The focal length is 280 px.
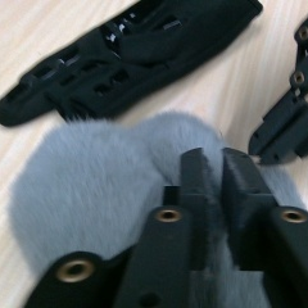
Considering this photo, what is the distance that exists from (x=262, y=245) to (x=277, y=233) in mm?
12

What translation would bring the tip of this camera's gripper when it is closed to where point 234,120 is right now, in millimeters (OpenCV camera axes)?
(37, -33, 92)

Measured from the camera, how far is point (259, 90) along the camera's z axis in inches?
8.46

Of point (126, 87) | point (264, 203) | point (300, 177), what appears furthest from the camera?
point (126, 87)

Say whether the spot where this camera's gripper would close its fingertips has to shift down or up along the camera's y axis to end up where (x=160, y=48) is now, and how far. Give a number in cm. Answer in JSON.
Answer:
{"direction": "up", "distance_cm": 9.2}

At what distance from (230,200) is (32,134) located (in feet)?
0.56

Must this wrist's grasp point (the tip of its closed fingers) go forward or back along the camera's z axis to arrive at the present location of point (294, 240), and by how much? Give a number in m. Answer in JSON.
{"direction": "back", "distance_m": 0.053}

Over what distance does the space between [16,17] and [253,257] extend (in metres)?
0.30

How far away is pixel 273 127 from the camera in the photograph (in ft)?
0.46

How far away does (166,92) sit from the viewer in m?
0.22

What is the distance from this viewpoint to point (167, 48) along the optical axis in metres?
0.22

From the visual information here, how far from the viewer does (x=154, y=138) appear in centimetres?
16.1

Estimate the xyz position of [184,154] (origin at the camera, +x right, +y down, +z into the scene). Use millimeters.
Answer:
(13, 0, 121)

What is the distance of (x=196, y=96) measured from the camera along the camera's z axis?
0.22 metres

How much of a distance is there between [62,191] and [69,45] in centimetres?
16.9

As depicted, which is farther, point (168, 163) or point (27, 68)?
point (27, 68)

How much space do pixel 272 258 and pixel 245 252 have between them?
1.2cm

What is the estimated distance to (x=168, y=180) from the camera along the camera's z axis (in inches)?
5.30

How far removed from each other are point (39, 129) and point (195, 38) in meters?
0.14

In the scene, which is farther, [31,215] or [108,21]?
[108,21]

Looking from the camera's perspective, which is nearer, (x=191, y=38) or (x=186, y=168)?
(x=186, y=168)

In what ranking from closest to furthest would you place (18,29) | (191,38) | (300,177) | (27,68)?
(300,177), (191,38), (27,68), (18,29)

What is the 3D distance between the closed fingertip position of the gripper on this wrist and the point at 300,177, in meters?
0.10

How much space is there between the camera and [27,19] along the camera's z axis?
27.8cm

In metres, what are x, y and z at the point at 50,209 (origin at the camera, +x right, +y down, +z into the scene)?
(-0.038, 0.021, 0.110)

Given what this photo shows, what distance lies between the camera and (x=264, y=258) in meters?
0.07

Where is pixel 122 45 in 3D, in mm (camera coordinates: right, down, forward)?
(-25, -88, 229)
